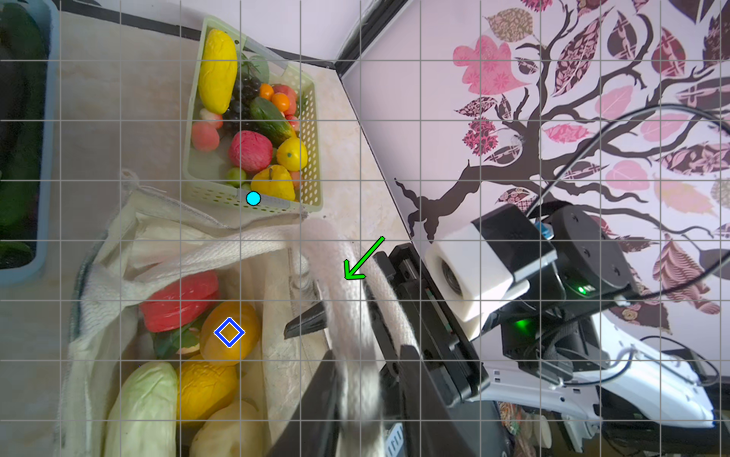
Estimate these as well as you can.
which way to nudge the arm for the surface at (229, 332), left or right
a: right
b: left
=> b
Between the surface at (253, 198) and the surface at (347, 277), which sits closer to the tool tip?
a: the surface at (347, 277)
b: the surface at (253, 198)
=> a
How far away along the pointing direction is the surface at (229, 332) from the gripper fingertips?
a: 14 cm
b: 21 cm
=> a
